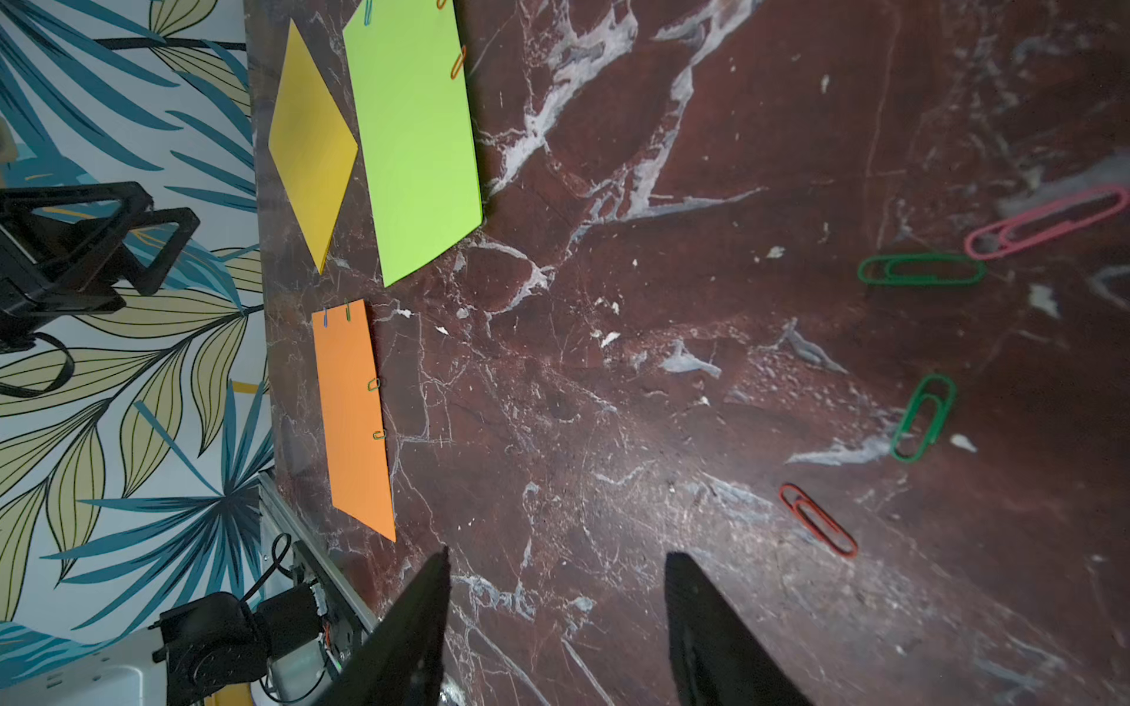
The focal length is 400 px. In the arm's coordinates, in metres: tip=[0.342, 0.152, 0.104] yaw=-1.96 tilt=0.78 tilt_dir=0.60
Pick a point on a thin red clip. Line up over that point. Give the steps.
Thin red clip: at (802, 501)
Going straight down, the gripper lands at: (701, 466)
Error right in the picture ≈ 0.038 m
Error up in the picture ≈ -0.003 m
Picture right, in the arm's axes = (cos(yaw), sin(yaw)) = (cos(-1.96), sin(-1.96)) = (-0.379, -0.925)
Picture up, in the arm's axes = (-sin(yaw), cos(yaw)) = (0.925, -0.379)
Move = error right × picture right + error up × picture up = 0.038 × (-0.379, -0.925) + (-0.003) × (0.925, -0.379) = (-0.017, -0.034) m
Goal = tip + move = (0.342, 0.152) + (-0.017, -0.034) = (0.325, 0.118) m
Distance to move = √((-0.017)² + (-0.034)²) = 0.038 m
Already lined up (within 0.02 m)? 0.038 ≥ 0.02, so no
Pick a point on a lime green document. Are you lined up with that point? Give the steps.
Lime green document: at (414, 116)
Going straight down, the gripper lands at: (701, 466)
Error right in the picture ≈ -0.207 m
Error up in the picture ≈ 0.192 m
Picture right, in the arm's axes = (cos(yaw), sin(yaw)) = (cos(-1.96), sin(-1.96)) = (-0.379, -0.925)
Picture up, in the arm's axes = (-sin(yaw), cos(yaw)) = (0.925, -0.379)
Move = error right × picture right + error up × picture up = -0.207 × (-0.379, -0.925) + 0.192 × (0.925, -0.379) = (0.256, 0.119) m
Goal = tip + move = (0.342, 0.152) + (0.256, 0.119) = (0.598, 0.271) m
Distance to move = √(0.256² + 0.119²) = 0.282 m
Lined up (within 0.02 m)? 0.282 ≥ 0.02, so no
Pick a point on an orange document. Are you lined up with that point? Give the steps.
Orange document: at (351, 422)
Going straight down, the gripper lands at: (701, 466)
Error right in the picture ≈ -0.359 m
Error up in the picture ≈ -0.042 m (measured in the arm's xy plane; from this camera angle, the point appears above the landing spot)
Picture right, in the arm's axes = (cos(yaw), sin(yaw)) = (cos(-1.96), sin(-1.96)) = (-0.379, -0.925)
Picture up, in the arm's axes = (-sin(yaw), cos(yaw)) = (0.925, -0.379)
Move = error right × picture right + error up × picture up = -0.359 × (-0.379, -0.925) + (-0.042) × (0.925, -0.379) = (0.097, 0.348) m
Goal = tip + move = (0.342, 0.152) + (0.097, 0.348) = (0.439, 0.500) m
Distance to move = √(0.097² + 0.348²) = 0.361 m
Lined up (within 0.02 m)? 0.361 ≥ 0.02, so no
